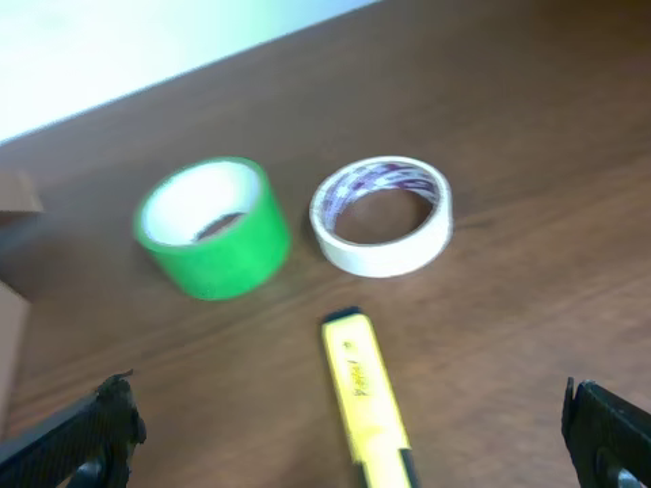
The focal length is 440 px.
Who's closer to the camera, the spot at (197, 42) or the spot at (195, 433)? Tell me briefly.
the spot at (195, 433)

Length of the straight line joining the spot at (548, 309) and the spot at (73, 275)? Tell me briefly.
Estimated: 338 mm.

Could you estimate how far the spot at (548, 309) is from the camera? Tell me briefly.
Depth: 232 mm.

What's the camera depth reading for the spot at (487, 374)? Tell me briefly.
About 218 mm.

What distance is the spot at (554, 113) from the camera at? Tell me briefly.
342 mm or so.

Can you see whether the spot at (152, 466) or the spot at (73, 275) is farther from the camera? Tell me briefly.
The spot at (73, 275) is deeper.

